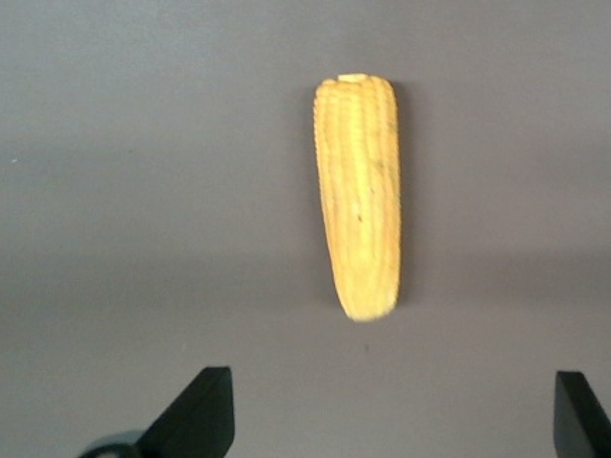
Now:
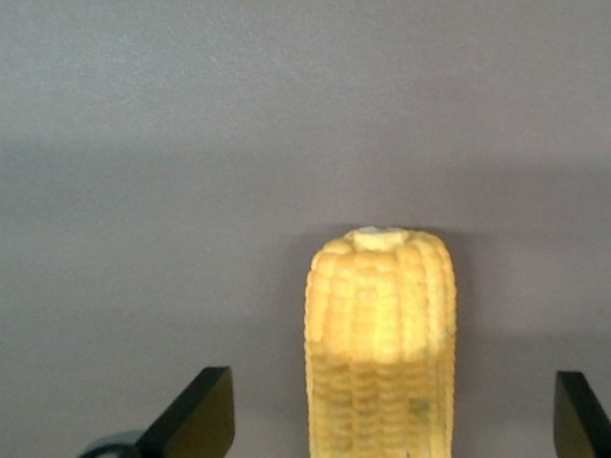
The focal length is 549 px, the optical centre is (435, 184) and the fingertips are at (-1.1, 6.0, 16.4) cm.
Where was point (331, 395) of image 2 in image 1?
[329, 160]
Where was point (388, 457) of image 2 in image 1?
[361, 191]
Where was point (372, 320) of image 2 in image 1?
[349, 115]
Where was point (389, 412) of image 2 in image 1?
[360, 166]
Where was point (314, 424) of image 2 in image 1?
[322, 180]
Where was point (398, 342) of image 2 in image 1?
[363, 127]
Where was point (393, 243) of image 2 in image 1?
[360, 79]
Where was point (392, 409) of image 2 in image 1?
[361, 164]
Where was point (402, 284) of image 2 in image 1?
[364, 97]
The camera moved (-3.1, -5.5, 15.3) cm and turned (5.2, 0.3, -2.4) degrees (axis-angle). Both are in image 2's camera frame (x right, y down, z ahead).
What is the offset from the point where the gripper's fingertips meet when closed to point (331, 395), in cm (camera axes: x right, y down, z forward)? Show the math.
Same point in image 1: (329, 160)
Lens distortion: small
Corrected for the turn = (329, 160) rotated by (-5.2, -0.3, 2.4) degrees = (326, 205)
Shift in y = 205 - 395 = -190 px
Pixels from centre = 205 - 184 = 21 px
Depth = (focal length * move down - pixels from centre * move ahead) / shift = (549 * (-5.5) - 21 * 15.3) / (-190) = (-3019.5 - 321.3) / (-190) = -3340.8 / (-190) = 17.6 cm
Right of the camera = (x - centre x) * depth / focal length = (331 - 435) * 17.6 / 549 = -3.3 cm
Down from the camera = (y - centre y) * depth / focal length = (395 - 184) * 17.6 / 549 = 6.8 cm
Offset = (right, down, depth) - fingertips = (-3.3, 6.8, 17.6) - (-1.1, 6.0, 16.4) = (-2.2, 0.8, 1.2) cm
Is that point where the fingertips would close? maybe
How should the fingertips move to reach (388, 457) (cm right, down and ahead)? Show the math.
Same point in image 1: (361, 191)
Lens distortion: small
Corrected for the turn = (361, 191) rotated by (-5.2, -0.3, 2.4) degrees = (356, 238)
Shift in y = 238 - 457 = -219 px
Pixels from centre = 238 - 184 = 54 px
Depth = (focal length * move down - pixels from centre * move ahead) / shift = (549 * (-5.5) - 54 * 15.3) / (-219) = (-3019.5 - 826.2) / (-219) = -3845.7 / (-219) = 17.6 cm
Right of the camera = (x - centre x) * depth / focal length = (388 - 435) * 17.6 / 549 = -1.5 cm
Down from the camera = (y - centre y) * depth / focal length = (457 - 184) * 17.6 / 549 = 8.8 cm
Offset = (right, down, depth) - fingertips = (-1.5, 8.8, 17.6) - (-1.1, 6.0, 16.4) = (-0.4, 2.8, 1.2) cm
Is that point where the fingertips would close? no
